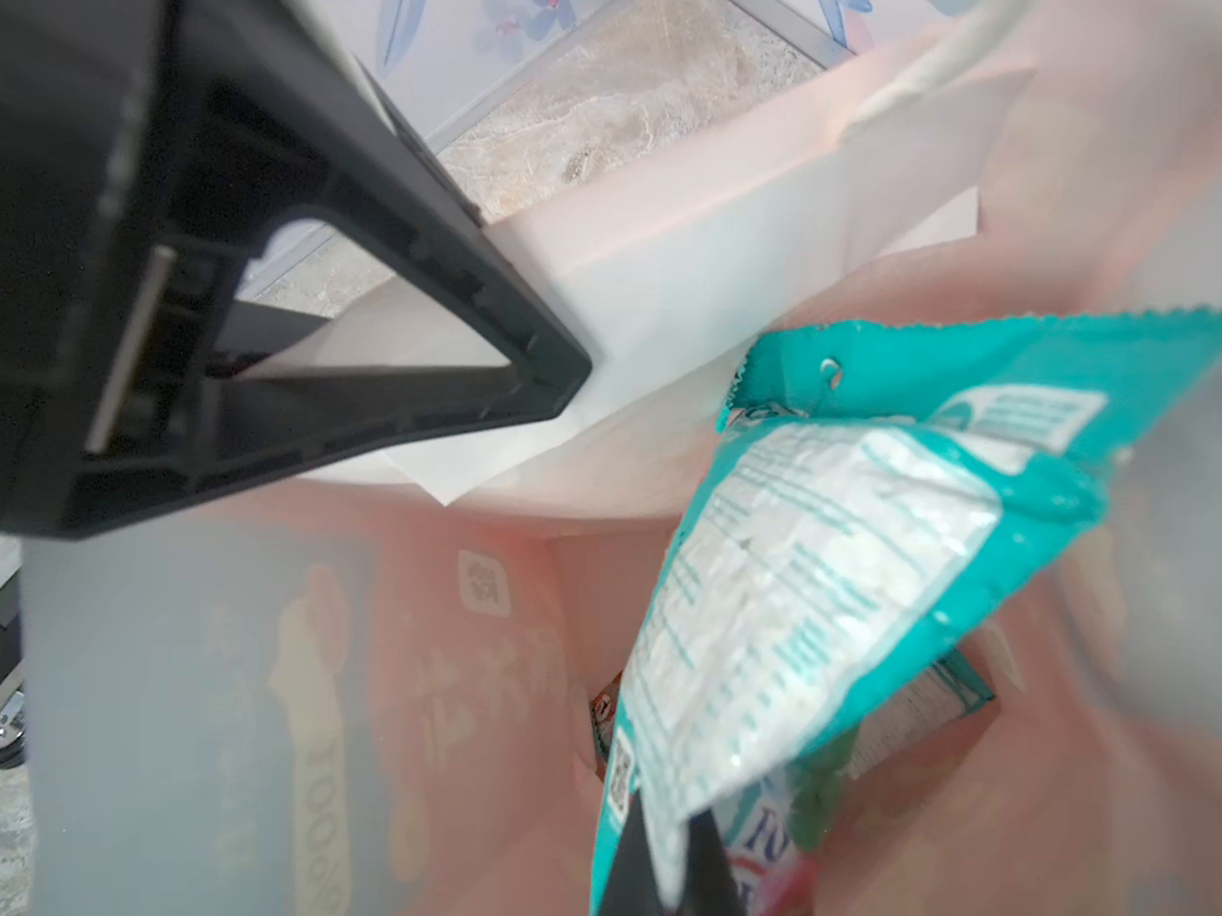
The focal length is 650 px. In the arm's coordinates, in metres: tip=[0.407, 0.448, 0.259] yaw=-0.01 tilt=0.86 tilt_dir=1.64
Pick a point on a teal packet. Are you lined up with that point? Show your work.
Teal packet: pixel (916, 456)
Going straight down, the gripper lands at: (715, 766)
Offset right in the image ≈ 0.033 m
Offset up in the image ≈ 0.037 m
Image right, in the arm's axes = (cos(yaw), sin(yaw)) = (cos(-0.01), sin(-0.01)) = (1.000, -0.010)
Image up, in the arm's axes = (-sin(yaw), cos(yaw)) = (0.010, 1.000)
Move = offset right × image right + offset up × image up = 0.033 × (1.000, -0.010) + 0.037 × (0.010, 1.000) = (0.033, 0.037) m
Target = tip + move = (0.407, 0.448) + (0.033, 0.037) = (0.440, 0.485) m
Distance to move = √(0.033² + 0.037²) = 0.050 m
Lined up (within 0.02 m)? 0.050 ≥ 0.02, so no
